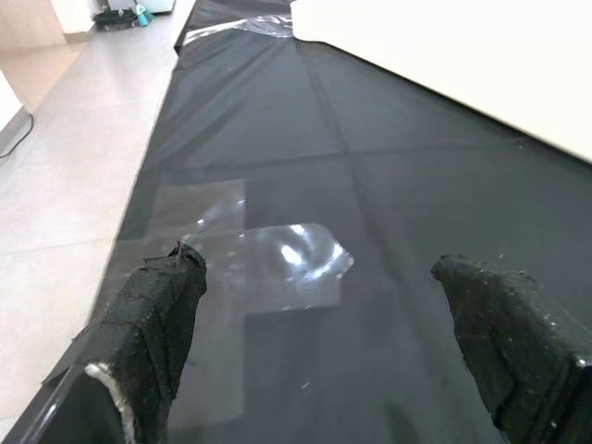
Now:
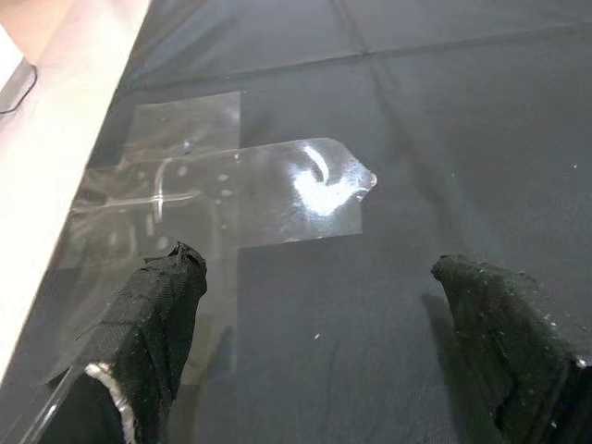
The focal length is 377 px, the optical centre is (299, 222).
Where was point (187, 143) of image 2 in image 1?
[201, 222]
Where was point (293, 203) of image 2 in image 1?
[287, 278]
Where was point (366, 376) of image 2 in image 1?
[342, 418]
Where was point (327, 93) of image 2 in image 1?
[315, 185]
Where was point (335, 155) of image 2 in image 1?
[320, 239]
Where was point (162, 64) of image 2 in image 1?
[178, 150]
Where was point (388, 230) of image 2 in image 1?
[361, 303]
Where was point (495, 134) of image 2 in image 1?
[444, 227]
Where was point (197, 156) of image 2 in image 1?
[210, 234]
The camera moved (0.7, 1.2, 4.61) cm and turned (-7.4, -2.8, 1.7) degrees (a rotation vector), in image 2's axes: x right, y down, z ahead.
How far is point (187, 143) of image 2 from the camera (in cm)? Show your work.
Same point in image 1: (201, 222)
Lens distortion: small
With the camera's turn undone = (201, 222) rotated by (7.4, 2.8, -1.7) degrees = (219, 176)
Parallax in y = 176 − 143 = 33 px
Pixels from centre = 176 − 222 = -46 px
Depth = (focal length × move down − pixels from centre × move ahead) / parallax = (377 × 1.2 − (-46) × 4.61) / 33 = (452.4 − (-212.06)) / 33 = 664.46 / 33 = 20.1 cm
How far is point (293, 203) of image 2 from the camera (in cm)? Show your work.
Same point in image 1: (287, 278)
Lens distortion: small
With the camera's turn undone = (287, 278) rotated by (7.4, 2.8, -1.7) degrees = (306, 229)
Parallax in y = 229 − 203 = 26 px
Pixels from centre = 229 − 222 = 7 px
Depth = (focal length × move down − pixels from centre × move ahead) / parallax = (377 × 1.2 − 7 × 4.61) / 26 = (452.4 − 32.27) / 26 = 420.13 / 26 = 16.2 cm
